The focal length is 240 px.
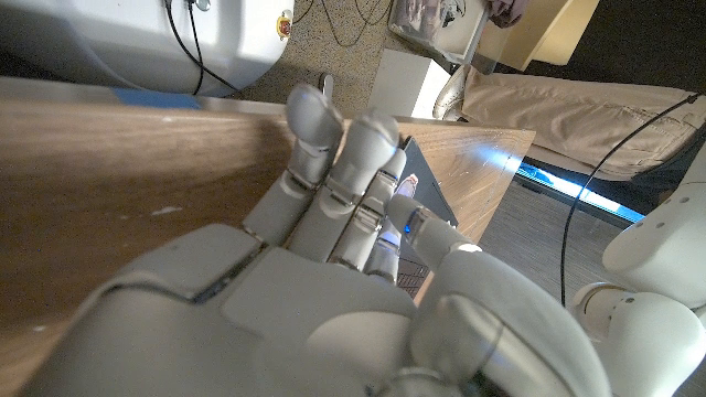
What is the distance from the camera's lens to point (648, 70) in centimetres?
98.2

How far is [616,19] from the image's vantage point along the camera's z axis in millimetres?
1011

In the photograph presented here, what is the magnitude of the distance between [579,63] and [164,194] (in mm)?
1600

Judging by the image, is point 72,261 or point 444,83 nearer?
point 72,261

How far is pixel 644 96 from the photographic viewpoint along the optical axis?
2.589ft

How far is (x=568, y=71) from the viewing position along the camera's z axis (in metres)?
1.138

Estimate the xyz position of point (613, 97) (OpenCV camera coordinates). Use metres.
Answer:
(0.874, -0.346, 0.836)

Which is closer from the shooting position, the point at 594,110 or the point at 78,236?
the point at 78,236

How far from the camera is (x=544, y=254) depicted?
146.9 centimetres

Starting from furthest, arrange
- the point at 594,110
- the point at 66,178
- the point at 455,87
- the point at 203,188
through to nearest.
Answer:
the point at 455,87 → the point at 594,110 → the point at 203,188 → the point at 66,178

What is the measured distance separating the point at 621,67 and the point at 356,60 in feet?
3.665

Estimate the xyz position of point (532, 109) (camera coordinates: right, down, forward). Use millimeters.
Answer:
(702, -362, 984)

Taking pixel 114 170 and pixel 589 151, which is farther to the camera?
pixel 589 151

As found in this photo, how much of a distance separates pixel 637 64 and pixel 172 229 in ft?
5.284

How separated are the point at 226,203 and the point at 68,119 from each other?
46mm

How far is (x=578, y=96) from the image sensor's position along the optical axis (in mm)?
895

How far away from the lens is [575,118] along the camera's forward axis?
0.897 m

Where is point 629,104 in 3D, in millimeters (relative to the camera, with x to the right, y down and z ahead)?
(890, -312, 803)

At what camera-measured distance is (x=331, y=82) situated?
0.930 m

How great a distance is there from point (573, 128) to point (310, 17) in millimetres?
993

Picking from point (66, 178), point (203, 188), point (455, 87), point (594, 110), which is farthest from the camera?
point (455, 87)

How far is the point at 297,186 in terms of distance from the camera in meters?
0.094

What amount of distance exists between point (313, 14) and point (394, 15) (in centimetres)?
39.5
